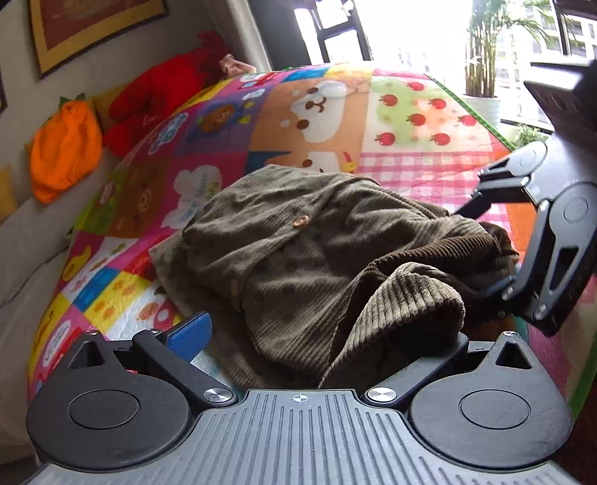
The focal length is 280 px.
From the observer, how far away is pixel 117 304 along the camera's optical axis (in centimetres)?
30.5

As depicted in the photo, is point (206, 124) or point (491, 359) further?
point (206, 124)

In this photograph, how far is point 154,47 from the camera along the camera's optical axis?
915 mm

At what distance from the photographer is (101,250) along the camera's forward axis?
0.558 metres

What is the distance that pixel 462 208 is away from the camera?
0.209 meters

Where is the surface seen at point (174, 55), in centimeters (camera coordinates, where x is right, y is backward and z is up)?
(-57.9, -97.7, 88.7)

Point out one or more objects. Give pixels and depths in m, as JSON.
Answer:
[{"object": "colourful cartoon quilt", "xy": [335, 111], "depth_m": 0.440}, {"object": "brown ribbed cardigan", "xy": [299, 261], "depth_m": 0.223}]

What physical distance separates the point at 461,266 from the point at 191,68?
1.032m

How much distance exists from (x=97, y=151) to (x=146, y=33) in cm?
63.2

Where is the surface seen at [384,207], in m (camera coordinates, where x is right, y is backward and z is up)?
(0.068, -0.218, 0.033)

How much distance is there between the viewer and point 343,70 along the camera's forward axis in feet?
1.595

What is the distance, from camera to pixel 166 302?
28.0 centimetres

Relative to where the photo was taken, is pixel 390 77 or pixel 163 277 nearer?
pixel 163 277

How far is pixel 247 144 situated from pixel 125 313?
1.140 feet

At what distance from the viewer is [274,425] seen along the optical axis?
0.053 meters

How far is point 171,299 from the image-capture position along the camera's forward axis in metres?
0.276

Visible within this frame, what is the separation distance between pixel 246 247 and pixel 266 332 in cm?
8.1

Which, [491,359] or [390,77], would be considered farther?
[390,77]
